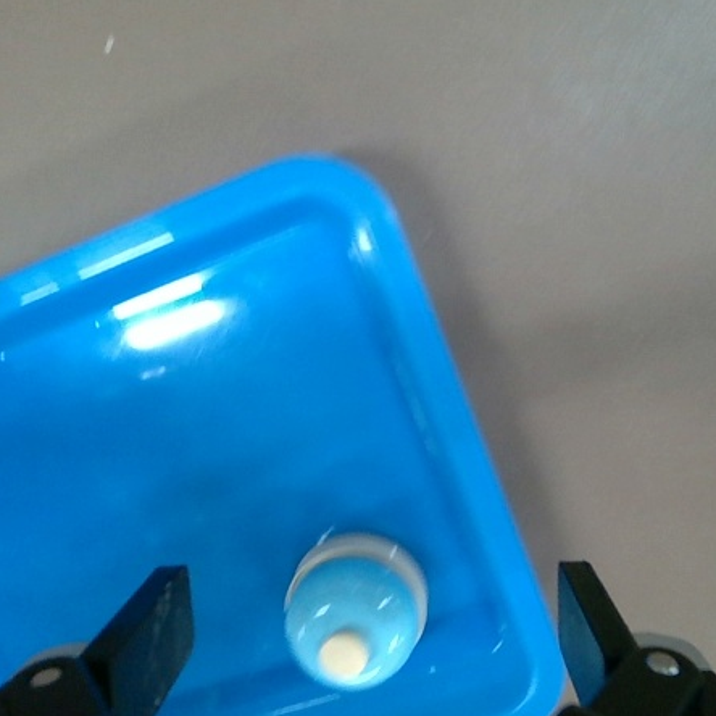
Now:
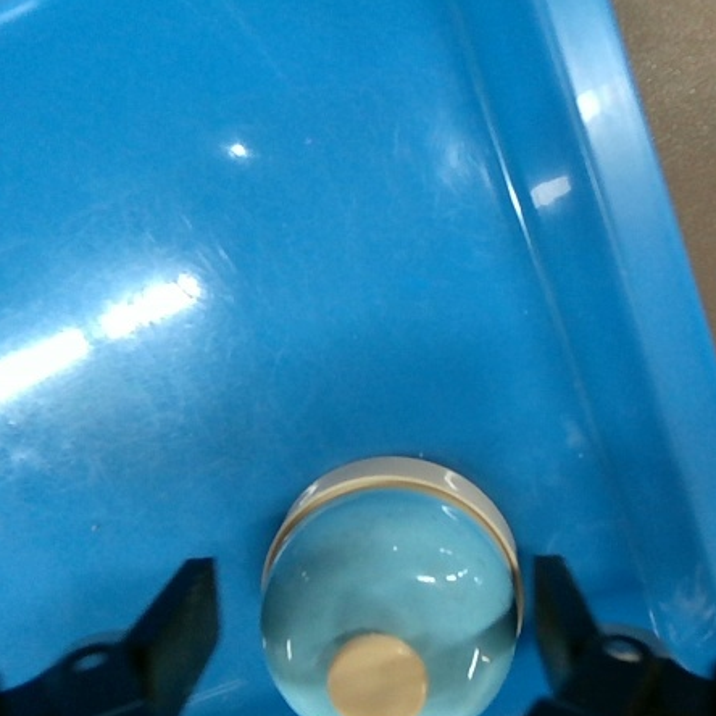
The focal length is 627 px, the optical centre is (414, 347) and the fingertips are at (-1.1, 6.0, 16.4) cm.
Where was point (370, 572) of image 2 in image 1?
[344, 600]
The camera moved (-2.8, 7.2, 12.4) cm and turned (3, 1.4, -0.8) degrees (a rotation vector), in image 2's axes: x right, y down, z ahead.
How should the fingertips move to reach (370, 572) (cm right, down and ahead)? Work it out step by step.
Match in image 1: (344, 600)
Lens distortion: small
Without the rotation = (344, 600) rotated by (-3, -1.4, 0.8) degrees = (323, 639)
Shift in y = 639 − 572 = 67 px
Pixels from centre = 639 − 347 = 292 px
Depth = (focal length × move down − pixels from centre × move ahead) / shift = (627 × 7.2 − 292 × 12.4) / 67 = (4514.4 − 3620.8) / 67 = 893.6 / 67 = 13.3 cm
Right of the camera = (x − centre x) × depth / focal length = (370 − 414) × 13.3 / 627 = -0.9 cm
Down from the camera = (y − centre y) × depth / focal length = (572 − 347) × 13.3 / 627 = 4.8 cm
Offset = (right, down, depth) − fingertips = (-0.9, 4.8, 13.3) − (-1.1, 6.0, 16.4) = (0.2, -1.2, -3.1) cm
If I closed now, would that point be between the fingertips? maybe
